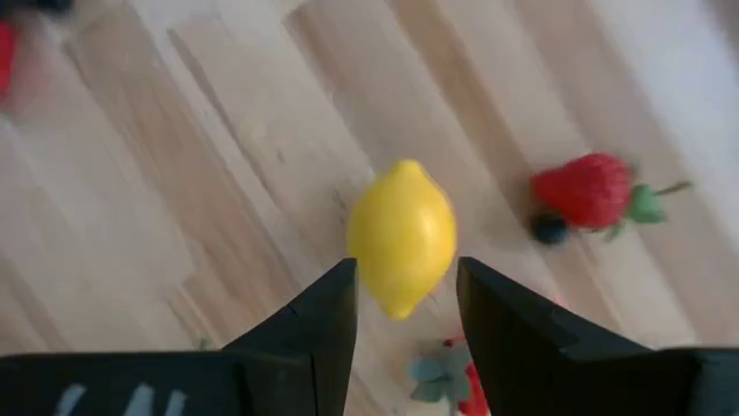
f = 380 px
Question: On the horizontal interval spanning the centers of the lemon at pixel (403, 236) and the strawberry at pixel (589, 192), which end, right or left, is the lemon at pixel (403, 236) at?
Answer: left

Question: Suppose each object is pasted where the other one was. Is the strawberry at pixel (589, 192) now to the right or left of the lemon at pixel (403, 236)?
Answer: left

